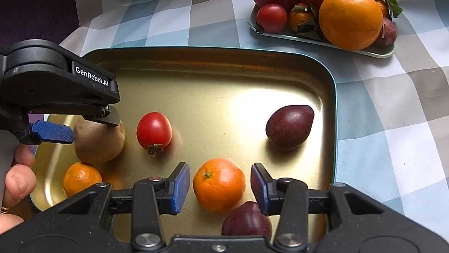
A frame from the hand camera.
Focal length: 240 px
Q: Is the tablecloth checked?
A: Yes, the tablecloth has a checked pattern.
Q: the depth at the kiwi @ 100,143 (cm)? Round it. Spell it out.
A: twenty centimetres
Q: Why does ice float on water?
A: Ice floats because it is less dense than liquid water.
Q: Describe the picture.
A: A gripper reaches over a gold-coloured tray holding a tomato, orange citrus fruits and dark purplish fruits, with another gripper and a hand at the left and more produce at the top right.
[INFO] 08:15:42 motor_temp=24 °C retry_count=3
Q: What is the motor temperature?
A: 24 °C
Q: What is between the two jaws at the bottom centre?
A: It is an orange citrus fruit that looks like a mandarin.
